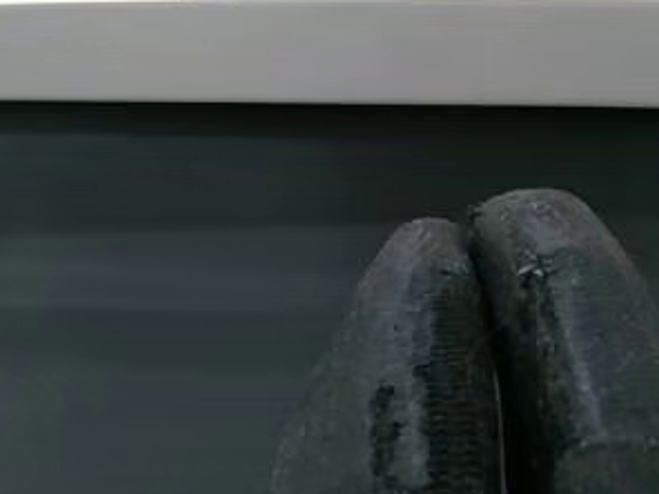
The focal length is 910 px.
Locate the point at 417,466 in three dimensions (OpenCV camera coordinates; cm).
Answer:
(0.6, 1.4, 6.1)

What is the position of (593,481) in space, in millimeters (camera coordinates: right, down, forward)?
(17, 15, 59)

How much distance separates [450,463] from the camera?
6.2cm

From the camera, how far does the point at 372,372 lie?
0.227 ft

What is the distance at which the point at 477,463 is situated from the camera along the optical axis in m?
0.064

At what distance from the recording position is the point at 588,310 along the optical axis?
0.070 meters

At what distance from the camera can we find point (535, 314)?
2.83 inches

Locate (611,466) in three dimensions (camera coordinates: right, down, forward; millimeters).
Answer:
(18, 14, 59)

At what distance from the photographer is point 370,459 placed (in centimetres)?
6.3

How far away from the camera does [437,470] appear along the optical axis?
0.062 m

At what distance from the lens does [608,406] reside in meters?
0.062

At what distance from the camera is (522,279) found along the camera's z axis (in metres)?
0.076
